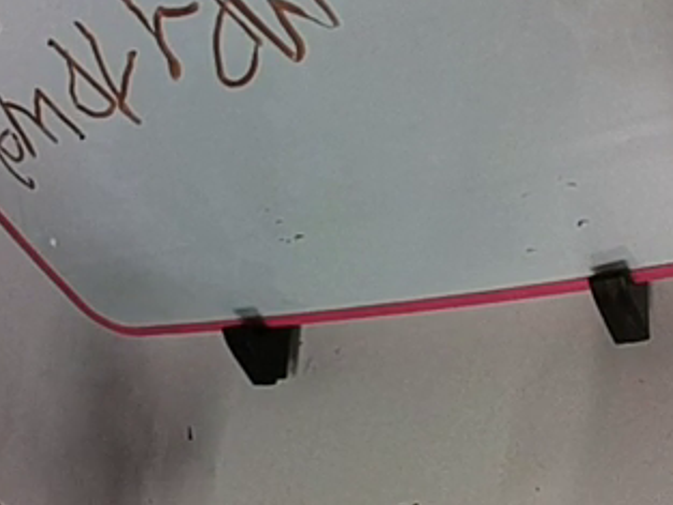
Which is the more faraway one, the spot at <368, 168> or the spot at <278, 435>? I think the spot at <278, 435>.
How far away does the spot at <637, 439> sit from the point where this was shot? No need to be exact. 10 in.
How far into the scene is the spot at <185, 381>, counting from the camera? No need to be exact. I'd say 14 in.
